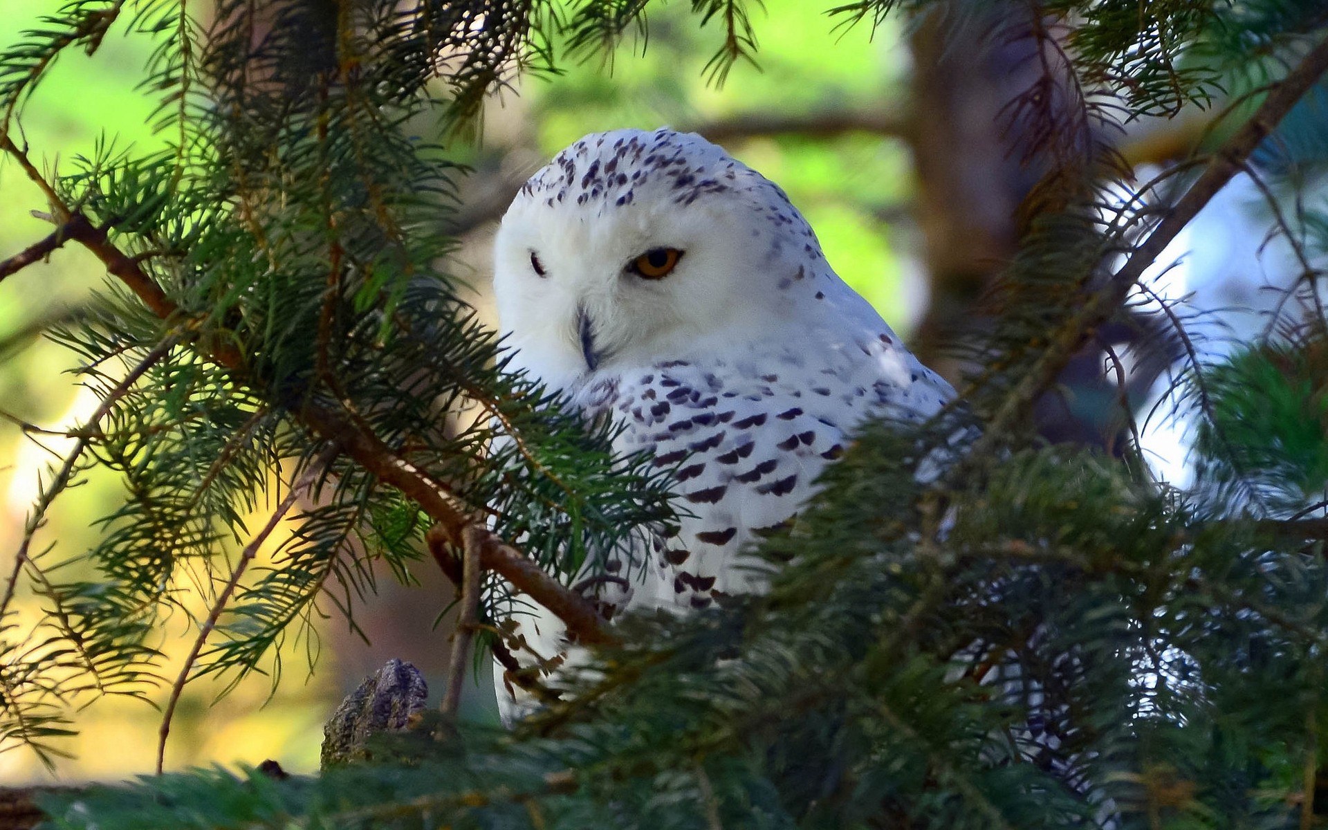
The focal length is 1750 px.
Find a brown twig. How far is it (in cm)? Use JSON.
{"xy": [229, 593], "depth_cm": 57.0}
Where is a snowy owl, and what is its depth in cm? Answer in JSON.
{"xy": [694, 344], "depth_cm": 79.6}
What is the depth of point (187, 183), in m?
0.565
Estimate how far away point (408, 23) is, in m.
0.552
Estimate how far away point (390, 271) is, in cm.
50.7
